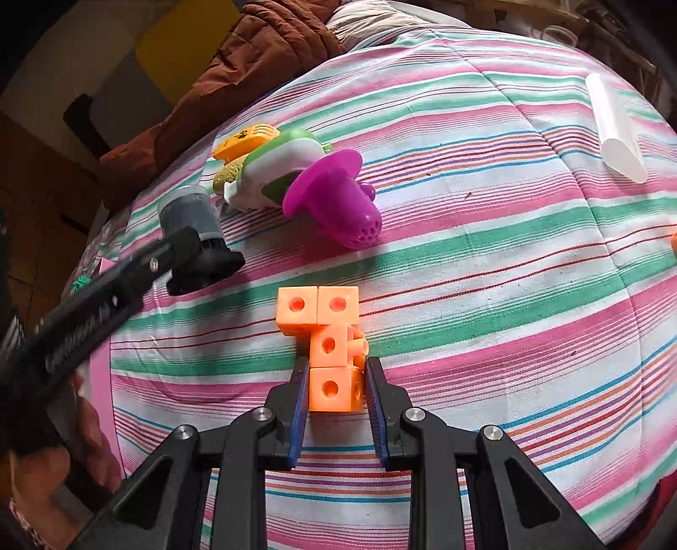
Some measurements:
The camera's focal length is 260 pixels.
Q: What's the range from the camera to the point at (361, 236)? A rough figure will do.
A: 134 mm.
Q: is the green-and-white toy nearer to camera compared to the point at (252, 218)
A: Yes.
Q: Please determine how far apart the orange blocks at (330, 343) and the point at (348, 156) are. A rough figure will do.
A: 99 mm.
